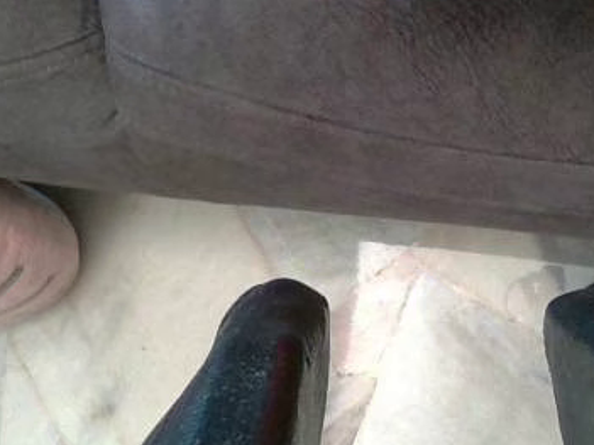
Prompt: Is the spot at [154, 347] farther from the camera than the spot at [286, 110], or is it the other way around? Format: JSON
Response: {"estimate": "spot at [154, 347]"}

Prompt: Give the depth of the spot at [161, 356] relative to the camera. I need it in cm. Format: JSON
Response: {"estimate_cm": 75.5}

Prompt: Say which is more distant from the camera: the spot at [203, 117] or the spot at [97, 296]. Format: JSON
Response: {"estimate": "spot at [97, 296]"}

